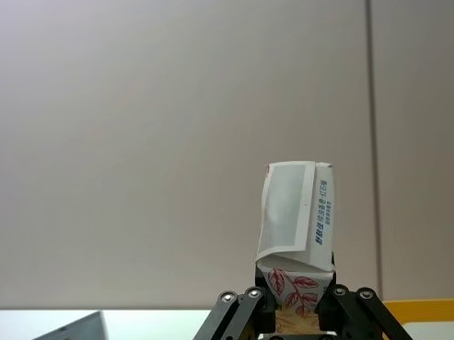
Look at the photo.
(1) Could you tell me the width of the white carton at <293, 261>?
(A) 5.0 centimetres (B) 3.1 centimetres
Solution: B
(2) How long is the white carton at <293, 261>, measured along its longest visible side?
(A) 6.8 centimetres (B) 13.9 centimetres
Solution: A
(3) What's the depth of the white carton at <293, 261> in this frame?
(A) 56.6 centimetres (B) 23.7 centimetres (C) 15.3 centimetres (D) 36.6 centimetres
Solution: C
